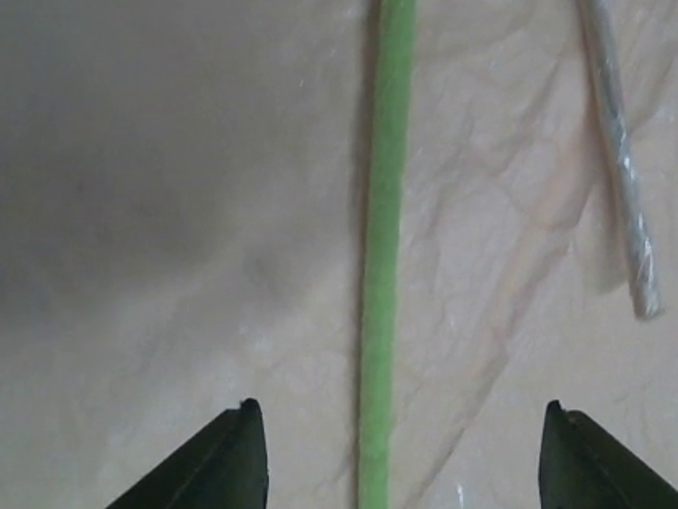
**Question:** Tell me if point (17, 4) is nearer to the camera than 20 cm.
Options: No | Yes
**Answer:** Yes

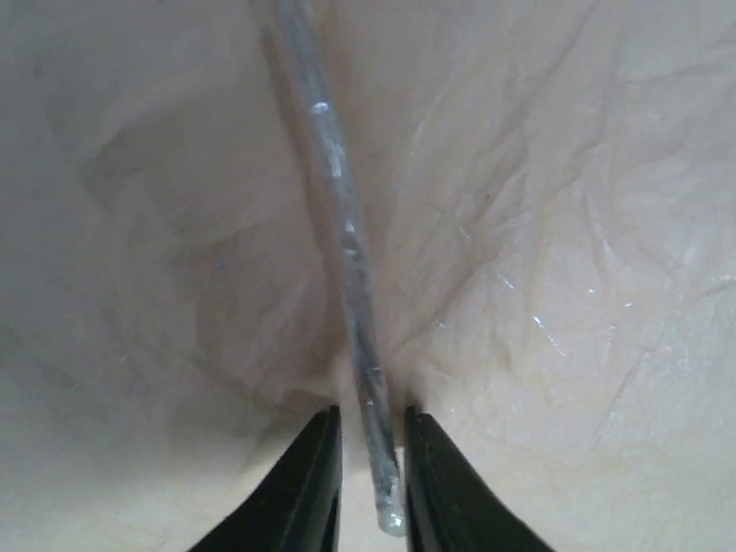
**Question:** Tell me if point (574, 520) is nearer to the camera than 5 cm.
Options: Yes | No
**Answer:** No

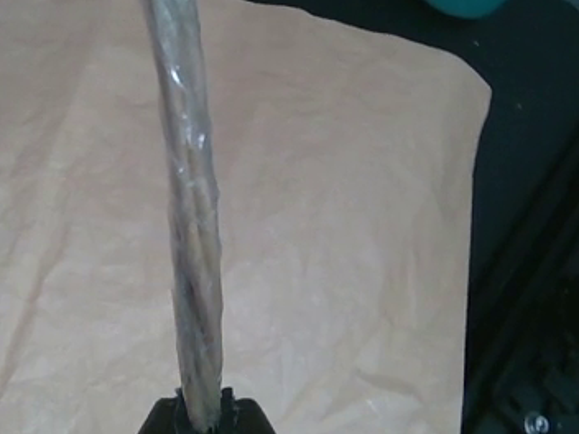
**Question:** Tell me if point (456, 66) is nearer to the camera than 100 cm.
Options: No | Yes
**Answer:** Yes

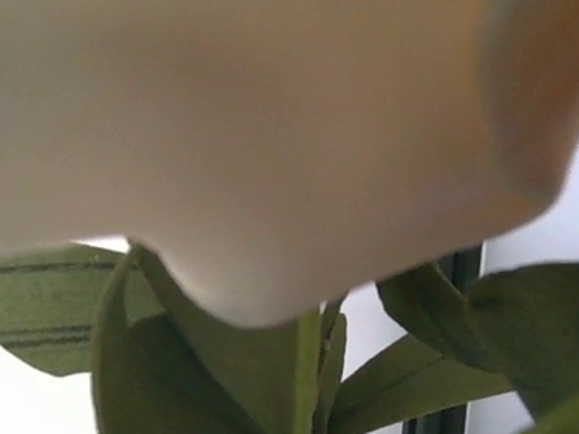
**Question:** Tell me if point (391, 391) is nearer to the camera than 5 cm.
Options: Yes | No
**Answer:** No

